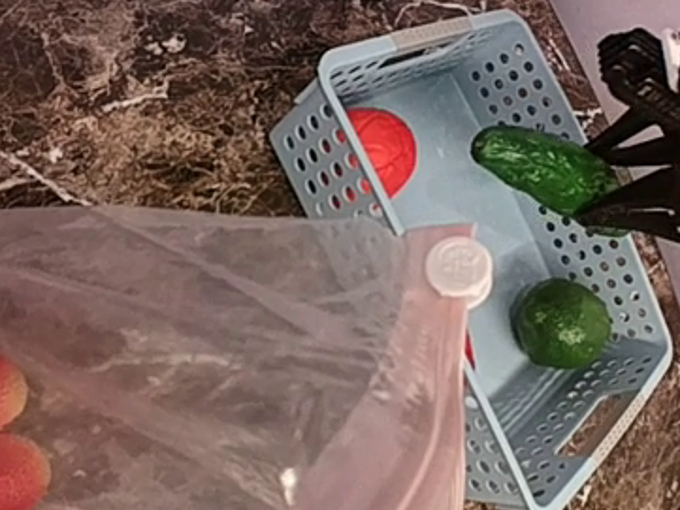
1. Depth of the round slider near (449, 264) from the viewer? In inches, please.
around 6.3 inches
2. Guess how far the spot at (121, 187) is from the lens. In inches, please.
around 13.4 inches
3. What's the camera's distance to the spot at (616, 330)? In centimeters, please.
around 48.3 centimeters
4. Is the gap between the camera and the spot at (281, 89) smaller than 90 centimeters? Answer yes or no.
yes
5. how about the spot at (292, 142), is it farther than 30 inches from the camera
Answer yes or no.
no
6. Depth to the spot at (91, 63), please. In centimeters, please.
around 34.6 centimeters
